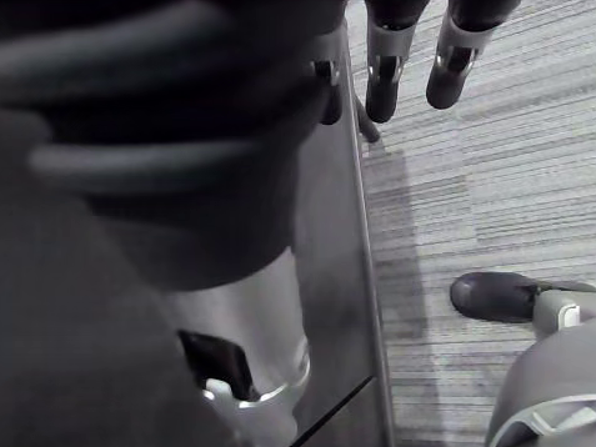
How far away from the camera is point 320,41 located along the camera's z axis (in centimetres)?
8.9

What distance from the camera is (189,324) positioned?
73 millimetres

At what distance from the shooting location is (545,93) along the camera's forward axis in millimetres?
559

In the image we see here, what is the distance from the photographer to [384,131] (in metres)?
0.672

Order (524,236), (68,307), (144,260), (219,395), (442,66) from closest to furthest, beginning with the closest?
(144,260) < (219,395) < (68,307) < (442,66) < (524,236)

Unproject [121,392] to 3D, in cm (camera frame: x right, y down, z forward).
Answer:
(-5.5, 5.3, 12.3)

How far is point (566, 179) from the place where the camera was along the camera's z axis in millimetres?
530

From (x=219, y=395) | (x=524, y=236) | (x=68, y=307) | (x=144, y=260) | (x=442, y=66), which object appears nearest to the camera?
(x=144, y=260)

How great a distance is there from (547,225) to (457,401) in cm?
29.2

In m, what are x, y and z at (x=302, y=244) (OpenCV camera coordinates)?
(0.004, 0.014, 0.271)

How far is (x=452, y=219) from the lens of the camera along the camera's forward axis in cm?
59.4

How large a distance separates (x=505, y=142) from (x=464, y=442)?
0.455 m

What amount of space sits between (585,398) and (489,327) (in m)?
0.474

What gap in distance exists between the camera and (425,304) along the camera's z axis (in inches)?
23.38

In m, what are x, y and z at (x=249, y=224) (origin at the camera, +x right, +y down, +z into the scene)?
(-0.009, 0.000, 0.068)

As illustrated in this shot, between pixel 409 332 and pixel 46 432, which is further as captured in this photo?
pixel 409 332

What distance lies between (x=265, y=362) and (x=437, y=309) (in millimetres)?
563

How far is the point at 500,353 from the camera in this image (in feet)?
1.762

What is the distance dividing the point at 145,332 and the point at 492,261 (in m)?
0.551

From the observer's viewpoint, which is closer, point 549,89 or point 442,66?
point 442,66

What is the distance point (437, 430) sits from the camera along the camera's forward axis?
0.560m

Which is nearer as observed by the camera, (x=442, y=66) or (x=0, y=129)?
(x=0, y=129)

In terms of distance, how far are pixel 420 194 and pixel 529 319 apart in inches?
9.62
